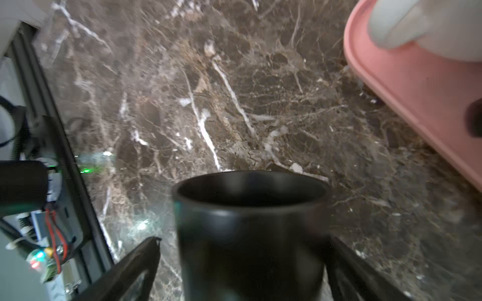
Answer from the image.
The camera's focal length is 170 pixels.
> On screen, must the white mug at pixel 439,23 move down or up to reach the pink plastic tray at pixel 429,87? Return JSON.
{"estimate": "down"}
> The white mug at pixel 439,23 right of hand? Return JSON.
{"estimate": true}
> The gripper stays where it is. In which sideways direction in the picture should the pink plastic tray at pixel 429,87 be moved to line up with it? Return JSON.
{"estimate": "left"}
